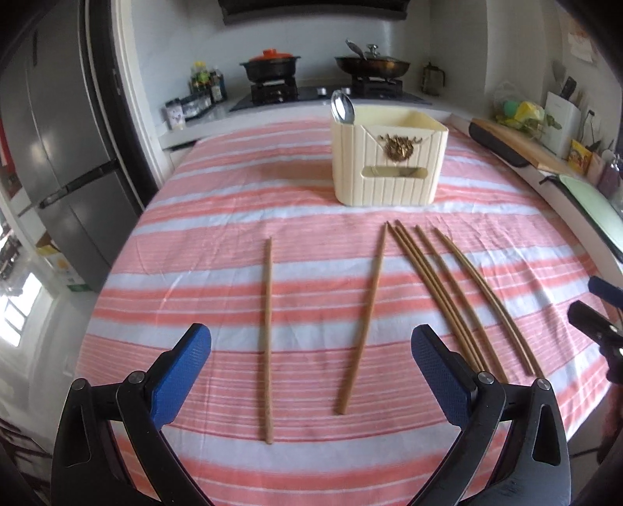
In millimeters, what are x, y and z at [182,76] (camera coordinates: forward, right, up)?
(708, -554, 788)

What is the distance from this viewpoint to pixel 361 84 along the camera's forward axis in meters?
0.762

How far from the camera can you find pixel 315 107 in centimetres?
61.8

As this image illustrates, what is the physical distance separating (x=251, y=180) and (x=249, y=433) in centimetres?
38.1

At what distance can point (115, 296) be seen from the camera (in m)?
0.250

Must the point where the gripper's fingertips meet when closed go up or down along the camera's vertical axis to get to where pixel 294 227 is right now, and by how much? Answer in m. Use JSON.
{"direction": "up", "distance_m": 0.074}

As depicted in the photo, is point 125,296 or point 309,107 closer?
point 125,296

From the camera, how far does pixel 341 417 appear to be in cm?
15.7

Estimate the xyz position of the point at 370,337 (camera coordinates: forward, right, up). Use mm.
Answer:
(205, 55, -72)

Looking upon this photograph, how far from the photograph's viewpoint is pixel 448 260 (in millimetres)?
257

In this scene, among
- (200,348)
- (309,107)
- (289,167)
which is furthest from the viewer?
(309,107)

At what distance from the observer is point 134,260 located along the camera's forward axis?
11.61 inches

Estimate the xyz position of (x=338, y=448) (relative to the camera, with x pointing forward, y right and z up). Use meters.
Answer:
(0.138, 0.022, -0.144)

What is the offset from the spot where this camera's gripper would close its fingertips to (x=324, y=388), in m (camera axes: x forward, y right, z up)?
(0.046, 0.012, -0.072)

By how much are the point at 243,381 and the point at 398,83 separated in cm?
106.6

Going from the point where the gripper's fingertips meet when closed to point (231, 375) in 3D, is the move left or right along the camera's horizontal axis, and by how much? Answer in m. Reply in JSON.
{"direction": "left", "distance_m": 0.069}

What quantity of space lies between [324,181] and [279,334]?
0.270 metres

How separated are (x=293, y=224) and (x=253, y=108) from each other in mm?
598

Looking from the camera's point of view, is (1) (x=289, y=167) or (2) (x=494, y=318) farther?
(1) (x=289, y=167)

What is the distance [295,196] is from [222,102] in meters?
0.920

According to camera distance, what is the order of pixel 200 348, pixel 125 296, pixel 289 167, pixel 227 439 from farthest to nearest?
pixel 289 167 → pixel 125 296 → pixel 227 439 → pixel 200 348

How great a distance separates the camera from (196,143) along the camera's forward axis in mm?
666

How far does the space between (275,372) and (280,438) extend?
5.9 cm

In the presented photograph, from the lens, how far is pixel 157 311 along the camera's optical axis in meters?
0.234

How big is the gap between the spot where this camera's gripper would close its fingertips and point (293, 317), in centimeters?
9.9

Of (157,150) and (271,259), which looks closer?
(271,259)

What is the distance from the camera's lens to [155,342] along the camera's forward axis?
20.7 cm
